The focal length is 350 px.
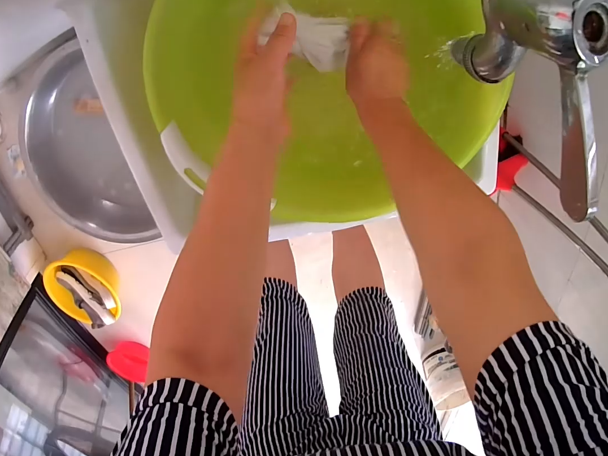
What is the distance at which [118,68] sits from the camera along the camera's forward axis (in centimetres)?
33.2

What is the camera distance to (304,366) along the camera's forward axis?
603mm

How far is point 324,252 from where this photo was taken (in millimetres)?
1115

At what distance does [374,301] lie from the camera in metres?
0.669

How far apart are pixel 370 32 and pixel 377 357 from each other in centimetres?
52.7

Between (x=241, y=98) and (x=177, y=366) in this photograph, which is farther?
(x=241, y=98)

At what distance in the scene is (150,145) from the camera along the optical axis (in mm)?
396

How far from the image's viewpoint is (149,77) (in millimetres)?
308

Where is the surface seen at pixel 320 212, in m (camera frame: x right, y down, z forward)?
(0.022, -0.020, 0.459)

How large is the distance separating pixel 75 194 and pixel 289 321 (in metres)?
0.730

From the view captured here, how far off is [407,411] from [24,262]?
3.973ft

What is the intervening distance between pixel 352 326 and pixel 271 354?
167 mm

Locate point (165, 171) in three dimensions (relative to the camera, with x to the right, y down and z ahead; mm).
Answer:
(-179, -74, 420)

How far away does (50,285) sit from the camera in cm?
99.7

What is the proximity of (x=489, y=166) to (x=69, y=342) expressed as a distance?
1.763 metres

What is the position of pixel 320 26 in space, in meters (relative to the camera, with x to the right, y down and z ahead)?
(0.020, -0.244, 0.367)

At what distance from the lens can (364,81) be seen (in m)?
0.376

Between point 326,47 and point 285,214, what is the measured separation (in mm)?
222

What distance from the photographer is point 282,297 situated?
2.239 ft
